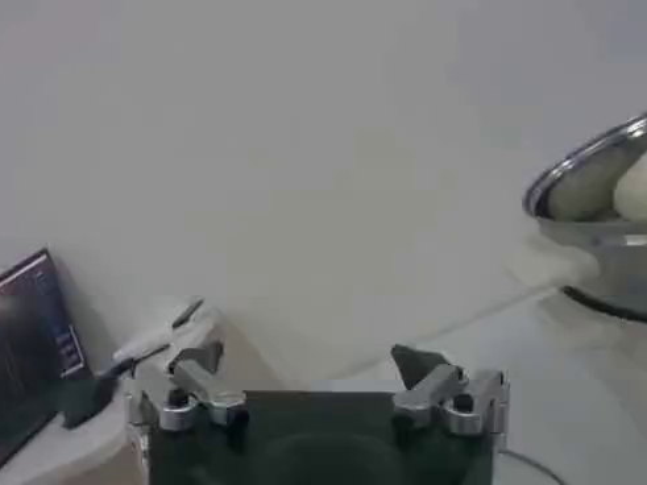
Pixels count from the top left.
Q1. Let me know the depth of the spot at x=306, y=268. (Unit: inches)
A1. Roughly 28.4 in from the viewpoint.

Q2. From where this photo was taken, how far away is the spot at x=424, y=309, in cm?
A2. The spot at x=424, y=309 sits about 71.9 cm away.

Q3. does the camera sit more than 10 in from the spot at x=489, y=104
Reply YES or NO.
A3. YES.

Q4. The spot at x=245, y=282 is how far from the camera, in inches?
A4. About 29.0 in.

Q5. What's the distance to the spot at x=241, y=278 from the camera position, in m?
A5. That's 0.735 m.

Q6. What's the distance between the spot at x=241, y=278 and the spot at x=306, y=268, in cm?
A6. Approximately 11.3 cm.

